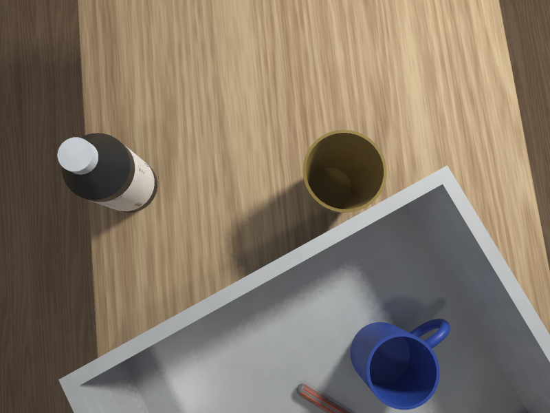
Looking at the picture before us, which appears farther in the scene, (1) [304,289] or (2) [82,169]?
(1) [304,289]

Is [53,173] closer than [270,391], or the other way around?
[270,391]

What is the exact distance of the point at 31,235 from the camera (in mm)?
1320

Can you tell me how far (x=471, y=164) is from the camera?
1.775ft

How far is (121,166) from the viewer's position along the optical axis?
419mm

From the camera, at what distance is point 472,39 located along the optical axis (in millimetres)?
562

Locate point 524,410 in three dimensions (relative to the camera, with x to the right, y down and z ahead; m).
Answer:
(0.282, 0.230, 0.502)

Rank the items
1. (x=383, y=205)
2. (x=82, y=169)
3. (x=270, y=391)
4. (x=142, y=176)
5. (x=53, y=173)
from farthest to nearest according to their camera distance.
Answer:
(x=53, y=173), (x=270, y=391), (x=142, y=176), (x=383, y=205), (x=82, y=169)

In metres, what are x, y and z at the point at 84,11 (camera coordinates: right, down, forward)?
(-0.240, -0.246, 0.560)

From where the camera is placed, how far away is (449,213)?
0.432 metres

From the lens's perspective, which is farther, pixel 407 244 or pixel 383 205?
pixel 407 244

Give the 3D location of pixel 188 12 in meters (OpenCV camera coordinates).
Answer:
(-0.110, -0.246, 0.562)

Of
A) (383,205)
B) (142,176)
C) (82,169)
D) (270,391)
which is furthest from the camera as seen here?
(270,391)

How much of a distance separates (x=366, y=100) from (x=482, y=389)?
1.189 feet

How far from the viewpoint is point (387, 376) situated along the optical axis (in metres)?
0.501

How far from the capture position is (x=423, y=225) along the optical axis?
51.2 cm

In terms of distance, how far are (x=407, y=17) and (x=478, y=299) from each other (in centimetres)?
35.5

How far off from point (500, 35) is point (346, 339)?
425 millimetres

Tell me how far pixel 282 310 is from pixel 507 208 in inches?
11.69

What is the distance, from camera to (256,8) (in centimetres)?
56.4

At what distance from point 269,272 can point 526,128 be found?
1.295 metres

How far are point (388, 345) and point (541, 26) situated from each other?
1.388 meters

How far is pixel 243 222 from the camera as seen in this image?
1.732 feet
